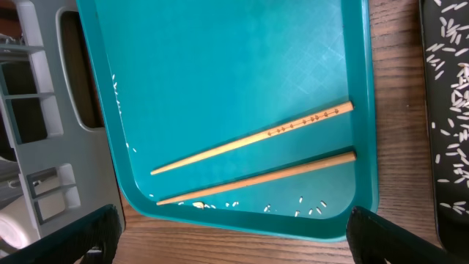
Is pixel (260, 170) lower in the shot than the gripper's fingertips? No
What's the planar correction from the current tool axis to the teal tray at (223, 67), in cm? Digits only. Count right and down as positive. -0.9, -3.2
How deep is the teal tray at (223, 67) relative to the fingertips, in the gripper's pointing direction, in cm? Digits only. 16.3
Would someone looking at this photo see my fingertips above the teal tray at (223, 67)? No
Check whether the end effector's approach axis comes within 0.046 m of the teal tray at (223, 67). Yes
